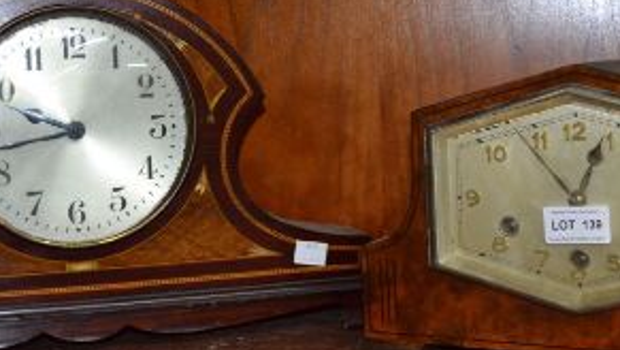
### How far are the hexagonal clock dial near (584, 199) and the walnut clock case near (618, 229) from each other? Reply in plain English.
Just about 0.1 feet.

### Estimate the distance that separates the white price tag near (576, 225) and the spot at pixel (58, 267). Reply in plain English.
Best guess: 1.4 feet.

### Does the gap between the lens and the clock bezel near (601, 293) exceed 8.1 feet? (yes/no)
No.

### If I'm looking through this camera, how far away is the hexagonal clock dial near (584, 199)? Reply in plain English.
It's 4.3 feet away.

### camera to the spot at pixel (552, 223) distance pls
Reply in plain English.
The depth is 4.3 feet.

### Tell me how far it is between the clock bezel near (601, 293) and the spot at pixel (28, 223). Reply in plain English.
Just about 1.5 feet.

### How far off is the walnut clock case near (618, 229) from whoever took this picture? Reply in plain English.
I'd say 4.3 feet.

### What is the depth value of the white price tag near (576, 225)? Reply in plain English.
4.3 feet.

